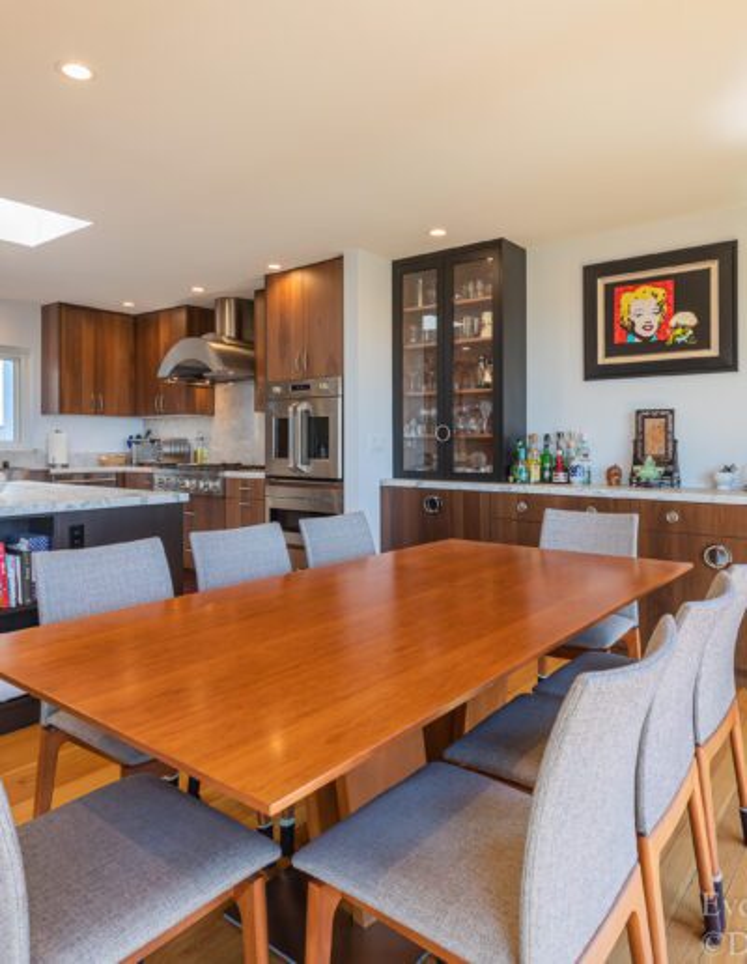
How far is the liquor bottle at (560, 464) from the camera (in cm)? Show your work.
Edges: (558, 445), (558, 484)
Real size ≈ 23.7 cm
Apparent size = 484 - 445 = 39 px
Focal length ≈ 670 px
Depth = focal length * real size / apparent size = 670 * 23.7 / 39 = 407.2 cm
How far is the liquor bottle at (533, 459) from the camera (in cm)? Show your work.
Edges: (533, 433), (533, 484)
Real size ≈ 31.1 cm
Apparent size = 484 - 433 = 51 px
Depth = focal length * real size / apparent size = 670 * 31.1 / 51 = 408.6 cm
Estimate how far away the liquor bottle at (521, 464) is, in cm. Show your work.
Edges: (520, 439), (520, 483)
Real size ≈ 26.8 cm
Apparent size = 483 - 439 = 44 px
Depth = focal length * real size / apparent size = 670 * 26.8 / 44 = 408.1 cm
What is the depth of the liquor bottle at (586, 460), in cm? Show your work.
Edges: (585, 436), (588, 485)
Real size ≈ 30.5 cm
Apparent size = sqrt((588 - 585)^2 + (485 - 436)^2) = 49 px
Depth = focal length * real size / apparent size = 670 * 30.5 / 49 = 417.0 cm
